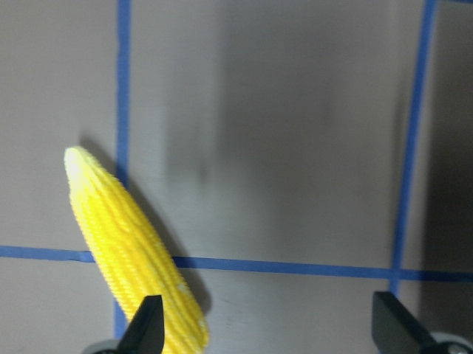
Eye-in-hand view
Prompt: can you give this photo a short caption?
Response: yellow corn on a gray surface with blue lines

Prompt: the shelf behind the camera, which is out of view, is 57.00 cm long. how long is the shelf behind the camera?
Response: 57.00 cm

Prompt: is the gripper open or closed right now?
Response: it's open, with its two dark fingers spread apart.

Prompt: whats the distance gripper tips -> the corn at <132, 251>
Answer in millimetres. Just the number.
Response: 132

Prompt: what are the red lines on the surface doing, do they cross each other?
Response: the lines are actually blue, not red, and they do cross.

